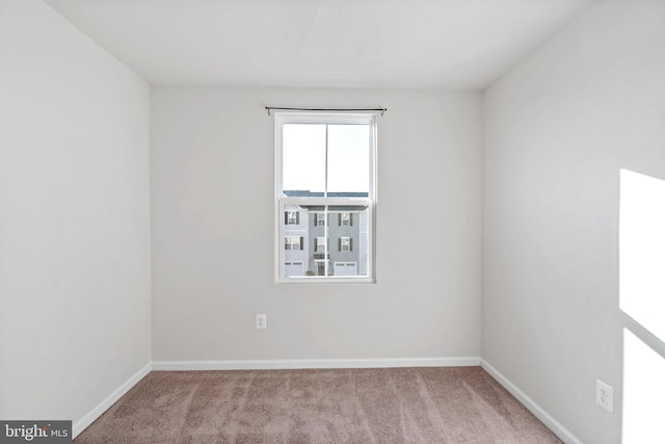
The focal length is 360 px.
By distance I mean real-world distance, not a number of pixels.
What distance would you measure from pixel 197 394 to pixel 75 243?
139 centimetres

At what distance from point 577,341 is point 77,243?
297 centimetres

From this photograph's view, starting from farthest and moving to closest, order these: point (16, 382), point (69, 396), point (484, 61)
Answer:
point (484, 61)
point (69, 396)
point (16, 382)

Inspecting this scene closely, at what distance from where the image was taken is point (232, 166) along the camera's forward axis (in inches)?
124

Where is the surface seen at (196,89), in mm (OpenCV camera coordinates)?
(-1166, -1134, 3119)

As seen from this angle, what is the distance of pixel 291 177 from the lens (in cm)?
329

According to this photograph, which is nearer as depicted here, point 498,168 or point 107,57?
point 107,57

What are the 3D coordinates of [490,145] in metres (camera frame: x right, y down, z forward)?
(1.35, -0.65, 3.08)

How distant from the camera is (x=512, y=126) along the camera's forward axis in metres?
2.73

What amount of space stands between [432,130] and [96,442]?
3.30 m

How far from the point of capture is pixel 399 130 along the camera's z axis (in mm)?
3223

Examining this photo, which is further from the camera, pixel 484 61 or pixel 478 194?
pixel 478 194

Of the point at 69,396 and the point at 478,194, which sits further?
the point at 478,194

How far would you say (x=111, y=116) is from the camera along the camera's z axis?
2557 mm

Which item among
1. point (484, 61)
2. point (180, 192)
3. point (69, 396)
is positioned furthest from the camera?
point (180, 192)

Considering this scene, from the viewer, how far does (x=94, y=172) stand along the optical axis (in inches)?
92.4

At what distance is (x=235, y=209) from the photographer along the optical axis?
10.4 feet

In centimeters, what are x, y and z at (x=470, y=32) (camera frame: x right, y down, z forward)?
(85, -116, 223)

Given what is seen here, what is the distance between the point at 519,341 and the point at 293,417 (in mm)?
1693

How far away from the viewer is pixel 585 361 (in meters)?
1.99

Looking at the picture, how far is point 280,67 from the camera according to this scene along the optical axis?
272 cm

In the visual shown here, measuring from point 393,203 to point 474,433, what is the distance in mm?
1806

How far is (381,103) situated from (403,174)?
2.14 feet
